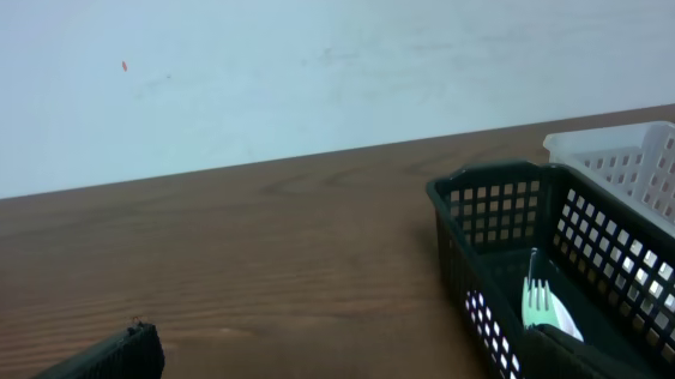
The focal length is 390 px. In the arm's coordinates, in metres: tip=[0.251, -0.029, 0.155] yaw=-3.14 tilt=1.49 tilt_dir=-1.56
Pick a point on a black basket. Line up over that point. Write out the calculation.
Black basket: pixel (634, 284)
Where the gripper would land: below the image
Offset right in the image ≈ 0.196 m
Offset up in the image ≈ 0.138 m
Image right, in the arm's axes = (cos(yaw), sin(yaw)) = (cos(-3.14), sin(-3.14)) = (-1.000, -0.002)
Image up, in the arm's axes = (-sin(yaw), cos(yaw)) = (0.002, -1.000)
Move = offset right × image right + offset up × image up = 0.196 × (-1.000, -0.002) + 0.138 × (0.002, -1.000) = (-0.196, -0.138) m
Goal = tip + move = (0.251, -0.029) + (-0.196, -0.138) = (0.055, -0.167) m
Distance to move = √((-0.196)² + (-0.138)²) = 0.240 m
Lined up before the move (within 0.02 m)? 0.240 ≥ 0.02, so no
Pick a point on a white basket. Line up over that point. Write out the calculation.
White basket: pixel (650, 160)
Where the gripper would land: below the image
Offset right in the image ≈ 0.294 m
Offset up in the image ≈ 0.280 m
Image right, in the arm's axes = (cos(yaw), sin(yaw)) = (cos(-3.14), sin(-3.14)) = (-1.000, -0.002)
Image up, in the arm's axes = (-sin(yaw), cos(yaw)) = (0.002, -1.000)
Move = offset right × image right + offset up × image up = 0.294 × (-1.000, -0.002) + 0.280 × (0.002, -1.000) = (-0.293, -0.281) m
Goal = tip + move = (0.251, -0.029) + (-0.293, -0.281) = (-0.042, -0.310) m
Distance to move = √((-0.293)² + (-0.281)²) = 0.406 m
Lined up before the move (within 0.02 m)? 0.406 ≥ 0.02, so no
